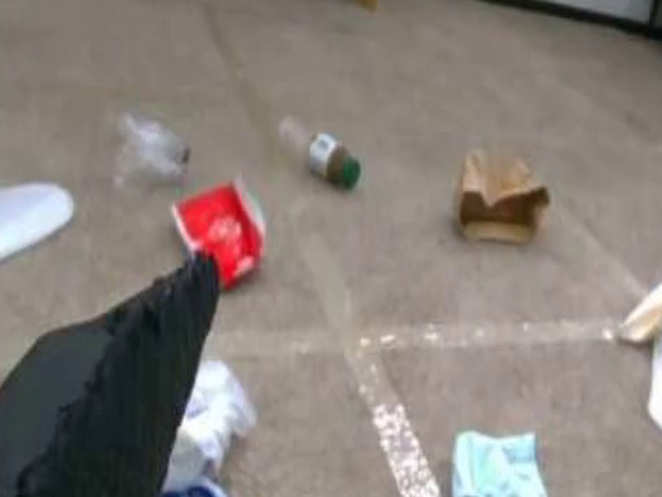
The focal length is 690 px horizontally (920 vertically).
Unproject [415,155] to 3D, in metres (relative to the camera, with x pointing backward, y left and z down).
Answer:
(-1.417, -0.178, -0.144)

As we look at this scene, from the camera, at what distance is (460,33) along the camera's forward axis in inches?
94.06

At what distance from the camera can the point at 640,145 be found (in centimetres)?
177.9

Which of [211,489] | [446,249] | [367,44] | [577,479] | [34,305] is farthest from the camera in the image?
[367,44]

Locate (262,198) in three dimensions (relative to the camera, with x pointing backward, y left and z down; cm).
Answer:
(-115.0, 10.4, -5.9)

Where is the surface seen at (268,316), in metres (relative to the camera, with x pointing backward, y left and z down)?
(-0.898, 0.075, 0.065)

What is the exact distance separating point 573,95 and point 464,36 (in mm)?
460

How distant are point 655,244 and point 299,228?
2.356 feet

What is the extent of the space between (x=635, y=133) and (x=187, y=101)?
4.028 ft

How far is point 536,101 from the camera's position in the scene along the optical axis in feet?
6.311

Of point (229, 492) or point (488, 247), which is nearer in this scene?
point (229, 492)

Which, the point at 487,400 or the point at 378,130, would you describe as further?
the point at 378,130

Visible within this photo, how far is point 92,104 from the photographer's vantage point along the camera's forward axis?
1.318 meters

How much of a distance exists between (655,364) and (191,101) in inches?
37.14

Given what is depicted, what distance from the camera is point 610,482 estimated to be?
2.424ft

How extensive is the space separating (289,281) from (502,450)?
36.9 centimetres

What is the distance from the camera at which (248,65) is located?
1.661 metres

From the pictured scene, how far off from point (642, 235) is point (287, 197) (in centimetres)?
71.3

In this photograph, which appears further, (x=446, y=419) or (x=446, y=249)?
(x=446, y=249)

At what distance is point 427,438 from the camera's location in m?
0.758

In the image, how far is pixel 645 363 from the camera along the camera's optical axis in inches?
37.12

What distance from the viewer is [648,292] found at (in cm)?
112.0

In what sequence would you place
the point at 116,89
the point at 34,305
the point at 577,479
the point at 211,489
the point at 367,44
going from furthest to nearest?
the point at 367,44, the point at 116,89, the point at 34,305, the point at 577,479, the point at 211,489
